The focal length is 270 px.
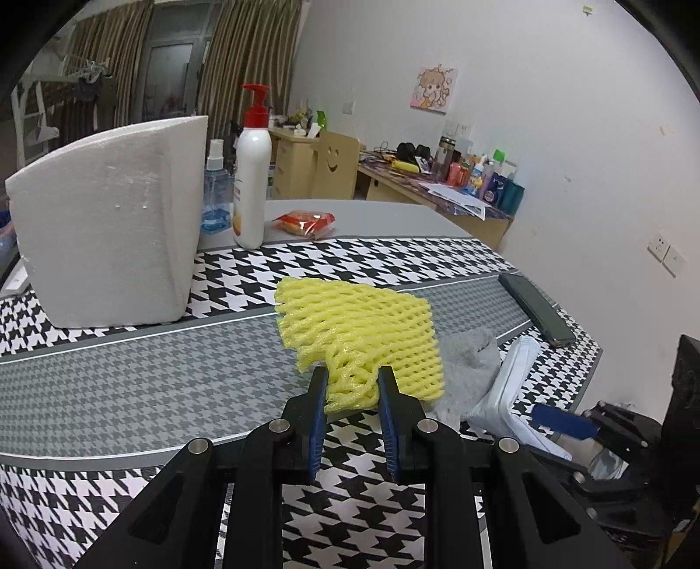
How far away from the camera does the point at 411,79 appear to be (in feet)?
3.981

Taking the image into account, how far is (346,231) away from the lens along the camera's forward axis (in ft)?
1.321

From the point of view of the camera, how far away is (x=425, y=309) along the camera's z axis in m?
0.175

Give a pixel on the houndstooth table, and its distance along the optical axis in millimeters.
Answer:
(131, 377), 147 millimeters

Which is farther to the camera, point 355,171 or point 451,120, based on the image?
point 451,120

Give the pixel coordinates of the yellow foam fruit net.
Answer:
[363, 333]

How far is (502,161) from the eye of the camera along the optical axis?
960mm

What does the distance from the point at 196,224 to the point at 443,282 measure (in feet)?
1.045

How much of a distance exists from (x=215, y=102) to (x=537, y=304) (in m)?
3.728

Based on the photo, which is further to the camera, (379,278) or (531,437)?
(379,278)

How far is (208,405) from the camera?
0.153 metres

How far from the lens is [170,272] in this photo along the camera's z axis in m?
0.168

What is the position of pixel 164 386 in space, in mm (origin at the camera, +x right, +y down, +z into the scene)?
(-134, 59, 152)

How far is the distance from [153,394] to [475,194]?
48.67 inches

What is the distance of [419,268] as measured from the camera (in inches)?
14.18

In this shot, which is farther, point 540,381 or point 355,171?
point 355,171

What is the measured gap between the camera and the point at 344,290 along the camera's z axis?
13.8 cm

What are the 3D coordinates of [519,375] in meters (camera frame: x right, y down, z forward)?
(0.122, 0.052, 0.164)

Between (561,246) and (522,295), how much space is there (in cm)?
80.1
